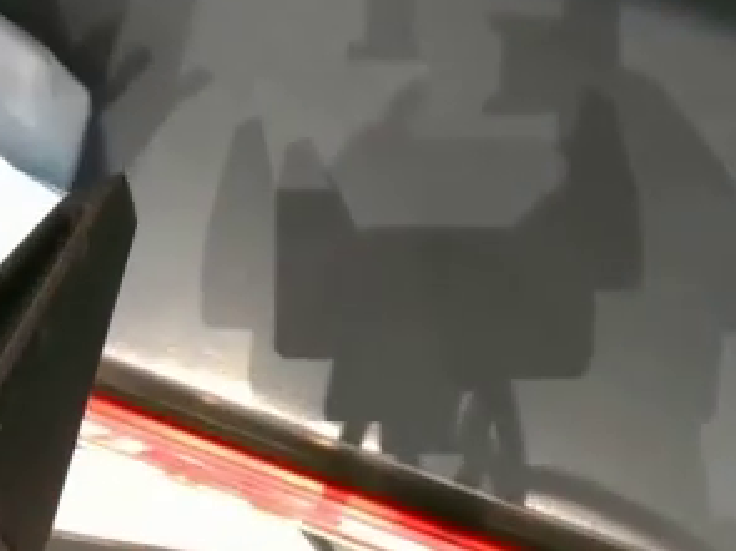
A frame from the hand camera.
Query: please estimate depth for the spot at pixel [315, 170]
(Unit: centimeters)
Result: 20.6 cm.
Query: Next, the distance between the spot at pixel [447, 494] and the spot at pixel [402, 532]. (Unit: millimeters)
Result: 14 mm.
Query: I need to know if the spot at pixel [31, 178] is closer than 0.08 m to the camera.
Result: No.
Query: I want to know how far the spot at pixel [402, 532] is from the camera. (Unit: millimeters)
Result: 201 mm.
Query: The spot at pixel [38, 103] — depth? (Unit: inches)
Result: 7.0 in.
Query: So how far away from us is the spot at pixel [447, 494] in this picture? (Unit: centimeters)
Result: 20.3 cm.
